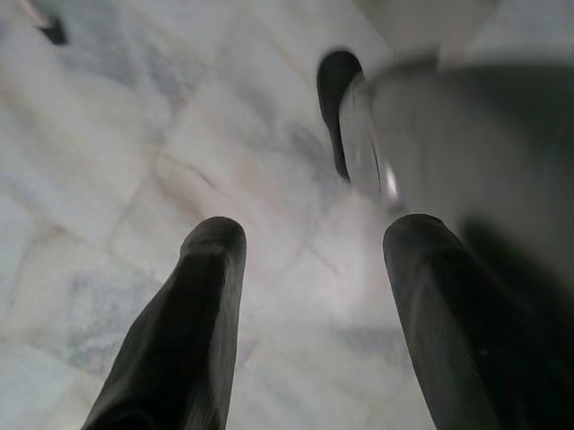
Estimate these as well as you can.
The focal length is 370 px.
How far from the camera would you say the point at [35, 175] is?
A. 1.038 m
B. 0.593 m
B. 0.593 m

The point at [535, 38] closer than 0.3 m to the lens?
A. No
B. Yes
A. No

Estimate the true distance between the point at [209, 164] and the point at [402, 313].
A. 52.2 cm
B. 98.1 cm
A. 52.2 cm

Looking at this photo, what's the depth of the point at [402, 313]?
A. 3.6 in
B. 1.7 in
A. 3.6 in

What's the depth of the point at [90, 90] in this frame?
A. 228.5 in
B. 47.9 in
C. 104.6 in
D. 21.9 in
D. 21.9 in

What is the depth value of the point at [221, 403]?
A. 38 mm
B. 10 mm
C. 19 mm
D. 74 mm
D. 74 mm

